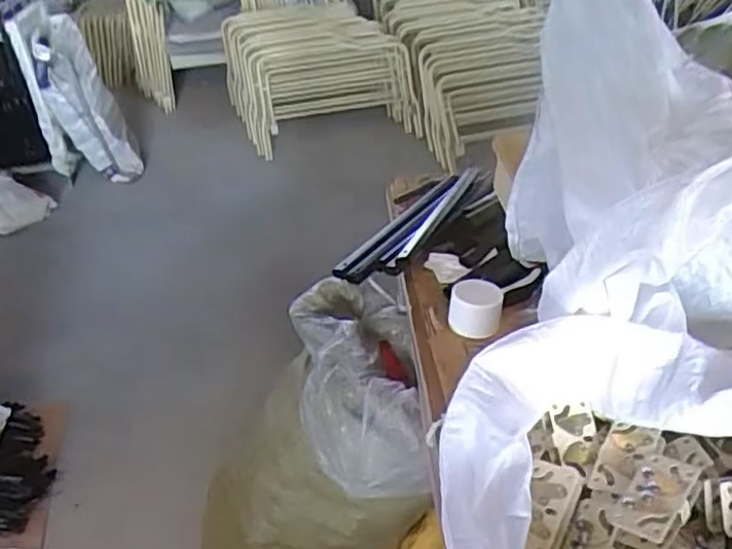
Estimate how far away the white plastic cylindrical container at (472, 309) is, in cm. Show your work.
Edge pixels: (475, 279), (475, 339)
Physical size ~ 7.8 cm
Size in the image = 339 - 279 = 60 px
Focal length ~ 700 px
Depth = focal length * physical size / size in the image = 700 * 7.8 / 60 = 91.0 cm
